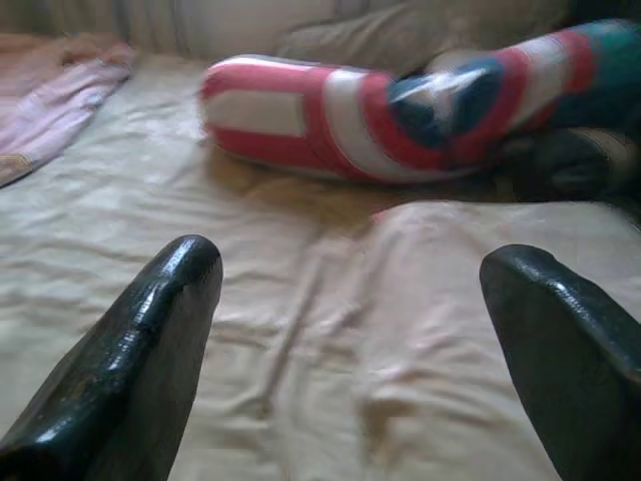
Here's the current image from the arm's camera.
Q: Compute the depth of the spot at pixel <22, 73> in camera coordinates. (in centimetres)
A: ~105.8 cm
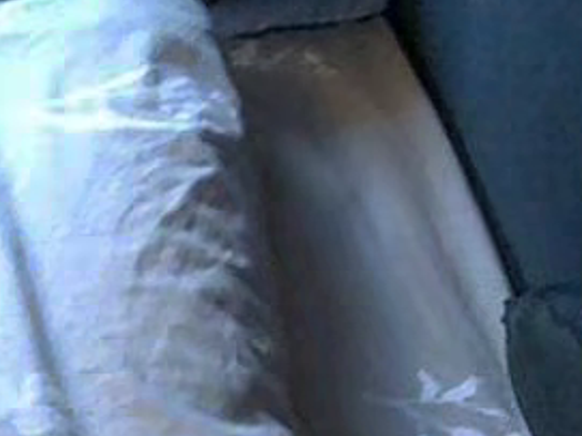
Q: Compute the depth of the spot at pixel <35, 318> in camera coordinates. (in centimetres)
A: ~34.6 cm
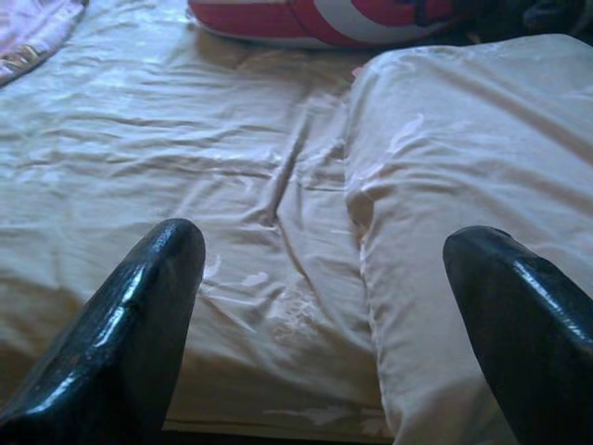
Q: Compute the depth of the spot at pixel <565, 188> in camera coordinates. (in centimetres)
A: ~36.0 cm
